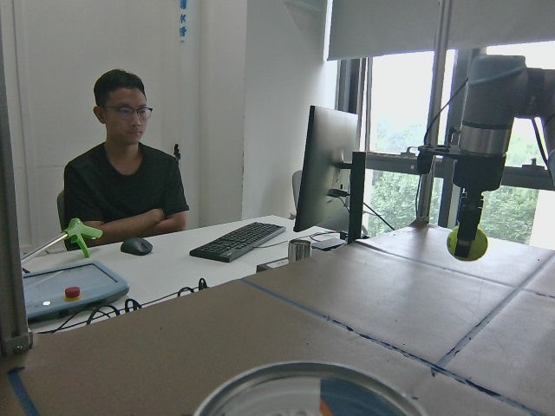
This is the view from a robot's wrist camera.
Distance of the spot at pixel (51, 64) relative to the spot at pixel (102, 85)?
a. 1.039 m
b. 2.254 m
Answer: a
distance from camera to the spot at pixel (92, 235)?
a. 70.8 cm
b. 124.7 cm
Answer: b
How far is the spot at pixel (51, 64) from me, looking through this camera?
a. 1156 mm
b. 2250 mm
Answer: b
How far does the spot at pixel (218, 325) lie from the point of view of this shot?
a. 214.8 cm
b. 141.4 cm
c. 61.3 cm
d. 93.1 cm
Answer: c
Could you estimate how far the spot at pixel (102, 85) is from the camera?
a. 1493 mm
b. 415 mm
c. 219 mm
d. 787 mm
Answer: a
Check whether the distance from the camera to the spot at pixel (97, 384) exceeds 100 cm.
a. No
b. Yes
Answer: a
